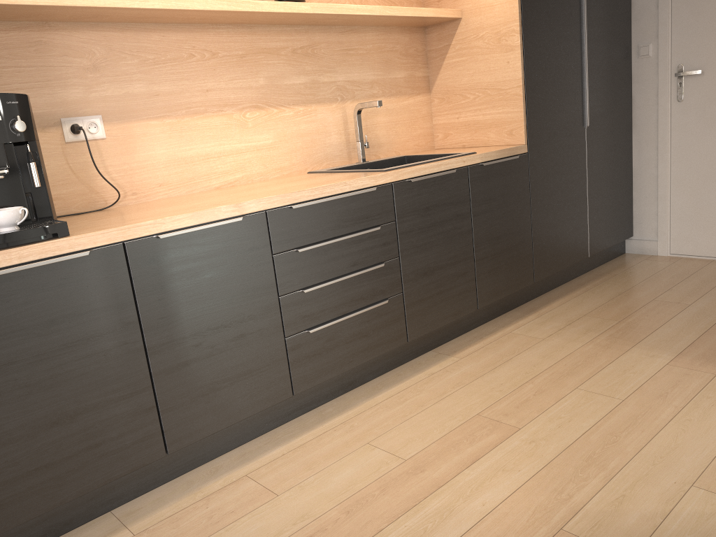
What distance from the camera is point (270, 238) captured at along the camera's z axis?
2.13 m

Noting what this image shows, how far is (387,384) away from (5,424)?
1.40m

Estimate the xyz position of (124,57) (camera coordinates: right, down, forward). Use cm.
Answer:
(-87, -79, 232)

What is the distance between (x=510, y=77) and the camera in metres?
3.10

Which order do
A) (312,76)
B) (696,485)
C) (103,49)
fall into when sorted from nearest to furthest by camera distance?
(696,485)
(103,49)
(312,76)

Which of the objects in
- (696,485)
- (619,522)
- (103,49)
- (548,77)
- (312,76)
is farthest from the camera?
(548,77)

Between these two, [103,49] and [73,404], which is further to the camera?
[103,49]

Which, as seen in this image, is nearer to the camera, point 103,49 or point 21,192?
point 21,192

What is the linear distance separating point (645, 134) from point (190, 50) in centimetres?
283

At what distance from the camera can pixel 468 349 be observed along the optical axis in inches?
111

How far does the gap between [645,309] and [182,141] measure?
2.32 m

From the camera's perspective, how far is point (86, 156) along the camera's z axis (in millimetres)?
2263

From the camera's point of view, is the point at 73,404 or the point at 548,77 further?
the point at 548,77

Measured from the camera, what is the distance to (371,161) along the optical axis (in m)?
3.11

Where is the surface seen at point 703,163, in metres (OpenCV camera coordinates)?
(2.05, -0.62, 3.68)

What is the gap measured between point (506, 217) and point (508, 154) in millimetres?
308

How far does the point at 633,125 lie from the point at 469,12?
1.45 m

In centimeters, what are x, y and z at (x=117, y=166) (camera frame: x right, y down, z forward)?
(-91, -39, 234)

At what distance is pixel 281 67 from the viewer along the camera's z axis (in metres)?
2.80

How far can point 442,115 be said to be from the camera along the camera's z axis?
11.3 ft

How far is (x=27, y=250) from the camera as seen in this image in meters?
1.62

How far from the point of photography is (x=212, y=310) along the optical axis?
201 centimetres

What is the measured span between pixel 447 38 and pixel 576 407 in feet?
6.79
